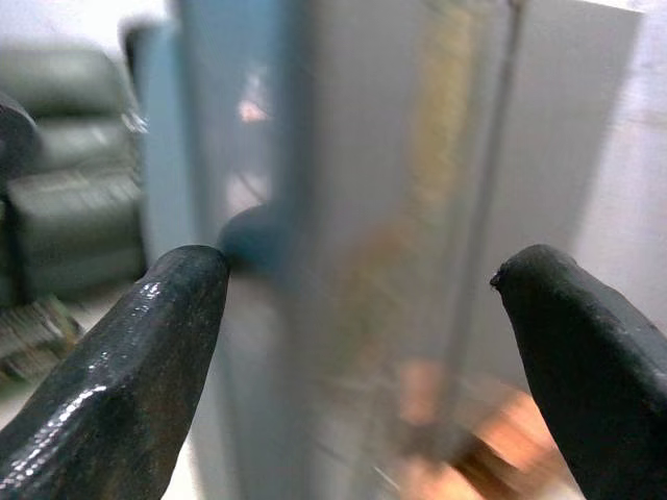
Work out whether the spot at pixel <563, 348> or the spot at pixel <472, 476> is the more distant one. Answer: the spot at pixel <472, 476>
What depth does the camera see the spot at pixel <613, 390> at? Answer: 6.3 centimetres
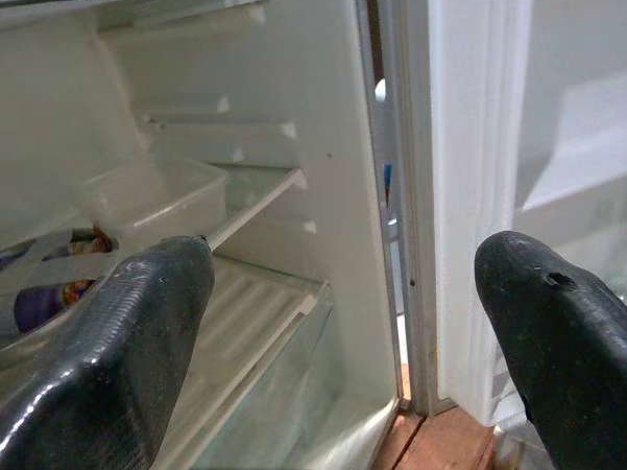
Work out whether the spot at pixel <329, 77> or the spot at pixel <117, 87> is the more distant one. Answer: the spot at pixel <117, 87>
What depth does the camera see the spot at pixel <484, 344> at? Answer: 49.0 centimetres
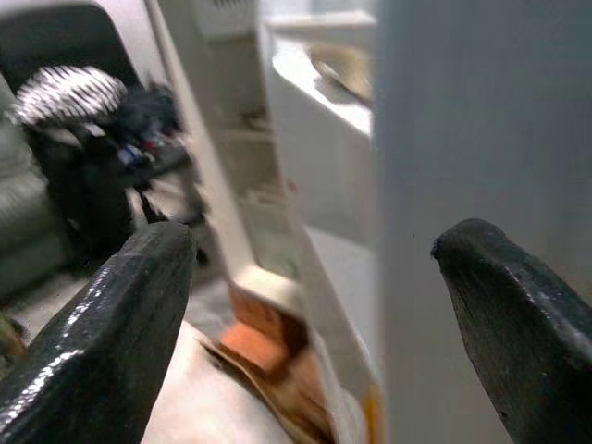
What depth does the camera see the spot at pixel <226, 363> at? Answer: 106.6 centimetres
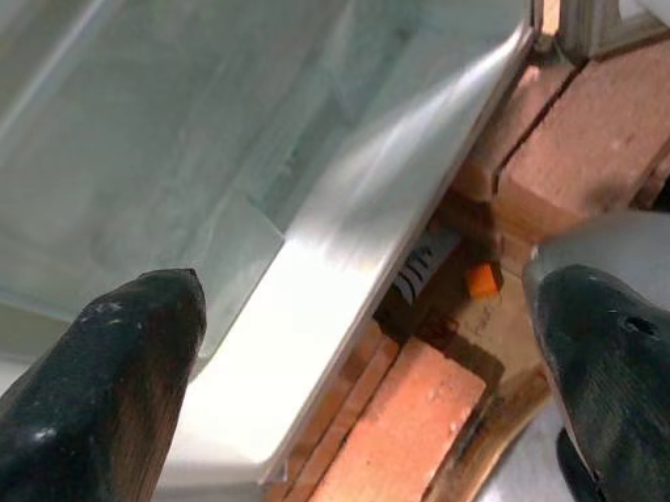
What depth does the camera see the spot at pixel <614, 425> at? Answer: 7.4 centimetres
